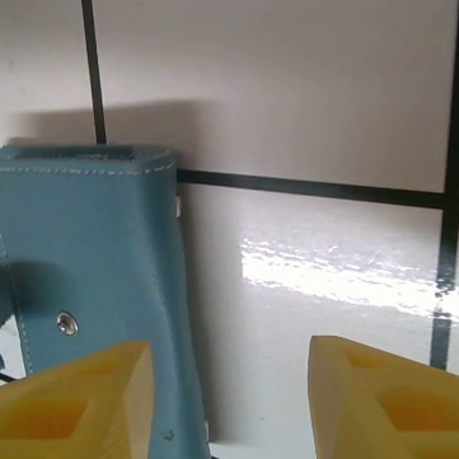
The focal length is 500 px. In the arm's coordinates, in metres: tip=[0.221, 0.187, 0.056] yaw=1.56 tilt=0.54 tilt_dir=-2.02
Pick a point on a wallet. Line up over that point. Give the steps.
Wallet: at (87, 276)
Going straight down, the gripper lands at: (312, 272)
Gap right in the image ≈ -0.060 m
Gap up in the image ≈ -0.005 m
Image right, in the arm's axes = (cos(yaw), sin(yaw)) = (cos(1.56), sin(1.56)) = (0.011, 1.000)
Image up, in the arm's axes = (-sin(yaw), cos(yaw)) = (-1.000, 0.011)
Move = gap right × image right + gap up × image up = -0.060 × (0.011, 1.000) + (-0.005) × (-1.000, 0.011) = (0.004, -0.060) m
Target = tip + move = (0.221, 0.187) + (0.004, -0.060) = (0.225, 0.127) m
Length of the move = √(0.004² + (-0.060)²) = 0.060 m
Lined up already (within 0.02 m)? 0.060 ≥ 0.02, so no
